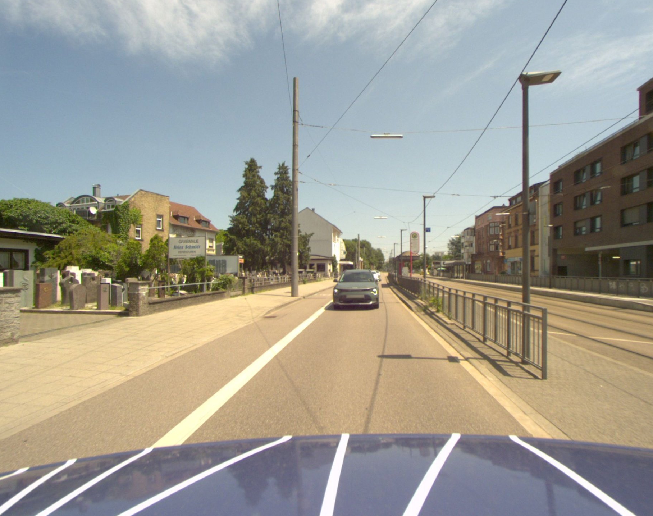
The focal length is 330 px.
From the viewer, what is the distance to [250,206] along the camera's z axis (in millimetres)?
44117

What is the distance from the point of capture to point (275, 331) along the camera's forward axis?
29.7ft

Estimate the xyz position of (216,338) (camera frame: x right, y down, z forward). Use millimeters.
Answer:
(-2669, 1994, 8157)

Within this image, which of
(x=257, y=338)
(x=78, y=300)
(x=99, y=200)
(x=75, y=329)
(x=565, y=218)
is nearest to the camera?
(x=257, y=338)

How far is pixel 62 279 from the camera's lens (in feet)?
41.6

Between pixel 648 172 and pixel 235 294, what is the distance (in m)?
34.2

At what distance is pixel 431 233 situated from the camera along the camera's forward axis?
14302 mm

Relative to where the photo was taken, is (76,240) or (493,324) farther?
(76,240)

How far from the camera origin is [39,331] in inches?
338

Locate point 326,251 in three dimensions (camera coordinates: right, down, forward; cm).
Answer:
(36, -111, 6439)

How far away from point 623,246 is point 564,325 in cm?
2757

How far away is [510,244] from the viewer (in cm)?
5650

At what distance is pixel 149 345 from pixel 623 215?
3844cm

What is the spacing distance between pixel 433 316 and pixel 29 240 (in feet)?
65.0

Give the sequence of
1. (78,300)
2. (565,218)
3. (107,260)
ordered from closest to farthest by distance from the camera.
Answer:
(78,300) < (107,260) < (565,218)

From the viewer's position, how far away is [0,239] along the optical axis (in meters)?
16.7

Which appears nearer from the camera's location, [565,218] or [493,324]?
[493,324]

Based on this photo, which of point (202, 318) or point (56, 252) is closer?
point (202, 318)

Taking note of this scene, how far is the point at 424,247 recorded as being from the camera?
14.3 m

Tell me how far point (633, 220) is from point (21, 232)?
146ft

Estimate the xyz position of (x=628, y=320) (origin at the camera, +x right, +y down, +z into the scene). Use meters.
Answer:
(10.46, 2.16, 10.59)

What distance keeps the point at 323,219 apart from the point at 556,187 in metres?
38.6

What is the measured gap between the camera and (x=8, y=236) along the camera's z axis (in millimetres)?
16382
